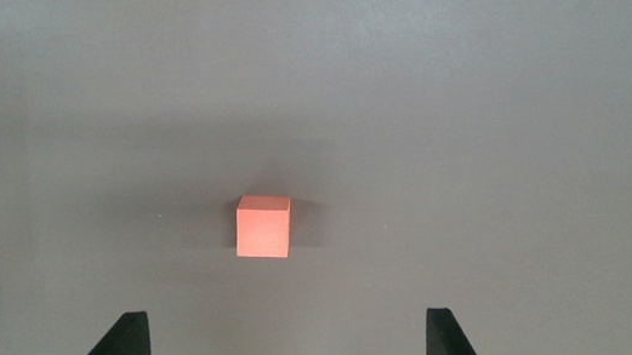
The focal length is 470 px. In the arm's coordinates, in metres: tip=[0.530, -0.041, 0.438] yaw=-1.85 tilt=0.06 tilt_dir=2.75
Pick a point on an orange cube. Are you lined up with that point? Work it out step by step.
Orange cube: pixel (261, 215)
Going straight down, the gripper lands at: (310, 132)
Error right in the picture ~ -0.057 m
Error up in the picture ~ -0.090 m
Picture right, in the arm's axes = (cos(yaw), sin(yaw)) = (cos(-1.85), sin(-1.85)) = (-0.276, -0.961)
Picture up, in the arm's axes = (-sin(yaw), cos(yaw)) = (0.961, -0.276)
Move = error right * picture right + error up * picture up = -0.057 * (-0.276, -0.961) + (-0.090) * (0.961, -0.276) = (-0.071, 0.080) m
Target = tip + move = (0.530, -0.041) + (-0.071, 0.080) = (0.459, 0.039) m
Distance to move = sqrt((-0.071)**2 + 0.080**2) = 0.107 m
Lined up (within 0.02 m)? 0.107 >= 0.02, so no
